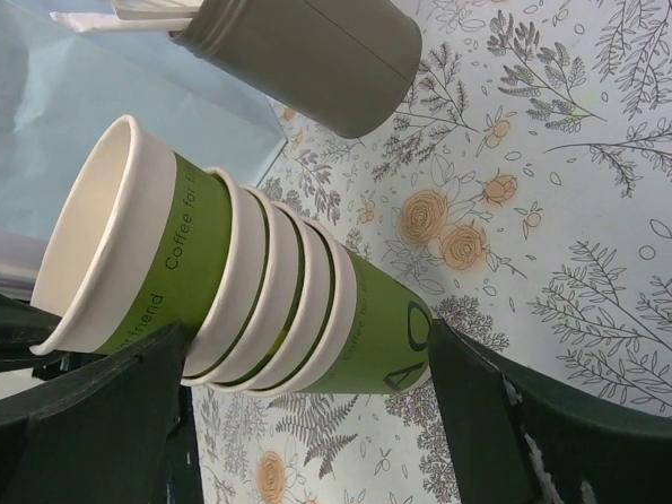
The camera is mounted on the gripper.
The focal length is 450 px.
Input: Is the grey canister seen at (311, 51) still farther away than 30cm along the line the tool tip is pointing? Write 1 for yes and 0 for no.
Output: 0
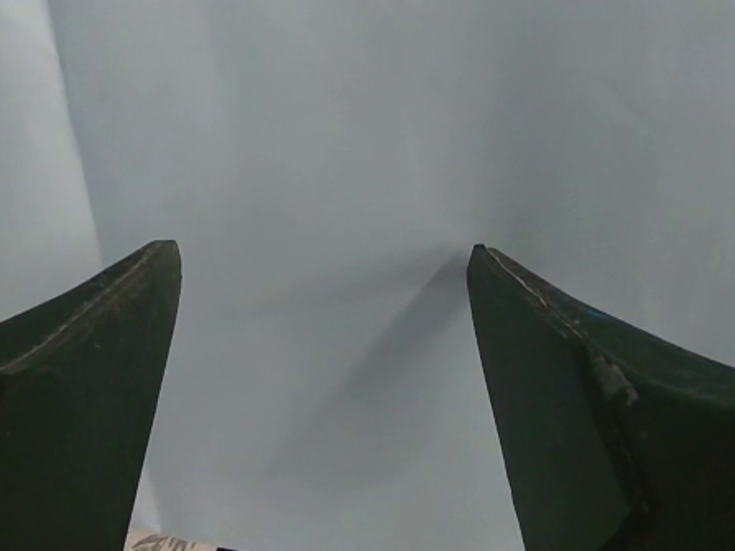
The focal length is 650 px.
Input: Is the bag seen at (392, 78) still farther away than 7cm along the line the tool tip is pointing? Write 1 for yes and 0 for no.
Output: 0
